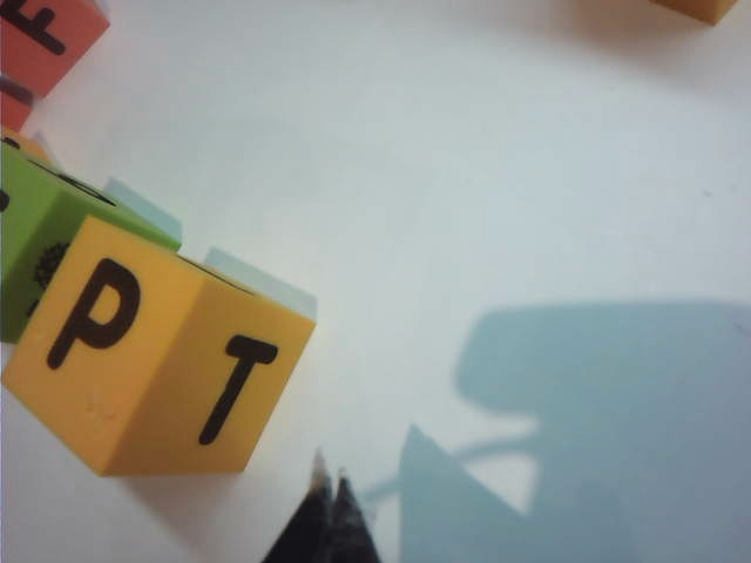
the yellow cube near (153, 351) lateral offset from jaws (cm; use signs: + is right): -4.5
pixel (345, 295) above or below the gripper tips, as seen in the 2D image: above
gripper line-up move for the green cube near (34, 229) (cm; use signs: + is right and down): -9.5, -1.2
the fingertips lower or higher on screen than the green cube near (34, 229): lower
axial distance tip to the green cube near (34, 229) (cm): 7.8
